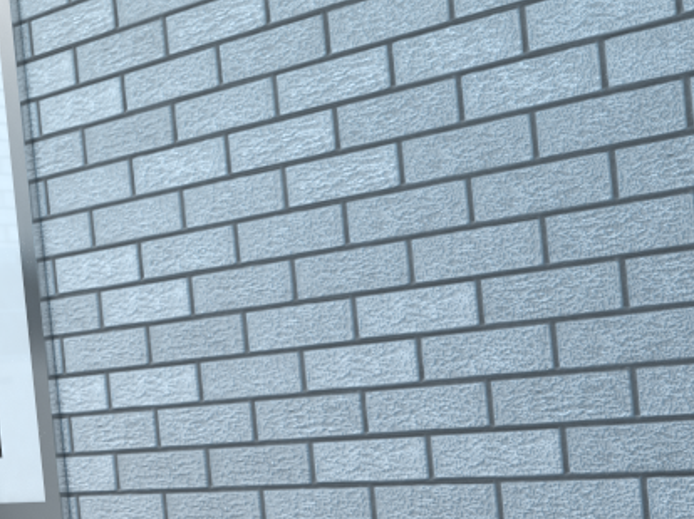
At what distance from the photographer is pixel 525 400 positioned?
6.69 ft

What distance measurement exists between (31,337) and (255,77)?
27.9 inches

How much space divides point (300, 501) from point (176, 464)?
289 millimetres

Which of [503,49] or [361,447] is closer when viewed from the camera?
[503,49]

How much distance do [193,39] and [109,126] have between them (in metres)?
0.25

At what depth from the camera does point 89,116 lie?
265 cm

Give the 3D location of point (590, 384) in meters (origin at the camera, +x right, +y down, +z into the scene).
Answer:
(0.33, 0.17, 1.97)

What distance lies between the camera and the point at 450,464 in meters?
2.13

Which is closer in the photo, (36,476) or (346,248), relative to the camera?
(346,248)

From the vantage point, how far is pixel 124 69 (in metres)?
2.59

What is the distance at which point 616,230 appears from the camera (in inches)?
76.6

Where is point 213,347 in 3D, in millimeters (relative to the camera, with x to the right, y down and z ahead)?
(-218, 145, 2453)

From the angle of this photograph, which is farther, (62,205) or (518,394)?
(62,205)

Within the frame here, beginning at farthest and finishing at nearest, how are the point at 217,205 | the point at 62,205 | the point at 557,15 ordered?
the point at 62,205 > the point at 217,205 > the point at 557,15

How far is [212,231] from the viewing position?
2.45 meters

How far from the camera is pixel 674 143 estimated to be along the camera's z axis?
189 cm

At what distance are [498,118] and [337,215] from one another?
33cm

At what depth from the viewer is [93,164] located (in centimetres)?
265

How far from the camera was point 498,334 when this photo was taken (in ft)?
6.79

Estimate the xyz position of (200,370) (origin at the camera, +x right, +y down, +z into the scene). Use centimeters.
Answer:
(-24, 19, 247)

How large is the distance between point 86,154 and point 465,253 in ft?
2.79

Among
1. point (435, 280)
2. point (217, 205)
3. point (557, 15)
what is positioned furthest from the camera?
point (217, 205)

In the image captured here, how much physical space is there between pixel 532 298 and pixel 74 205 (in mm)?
994
